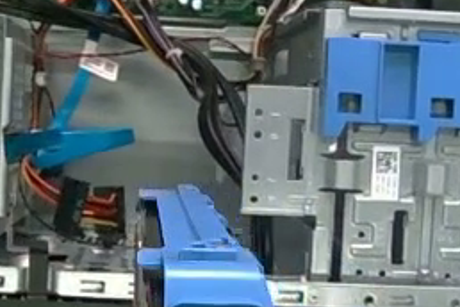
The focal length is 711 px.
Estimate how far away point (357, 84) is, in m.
0.322
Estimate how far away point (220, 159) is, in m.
0.369
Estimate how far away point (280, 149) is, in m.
0.331
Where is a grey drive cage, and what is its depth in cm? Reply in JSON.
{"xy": [425, 220], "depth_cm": 33.3}
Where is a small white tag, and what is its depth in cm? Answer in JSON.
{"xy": [380, 167], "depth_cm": 33.1}
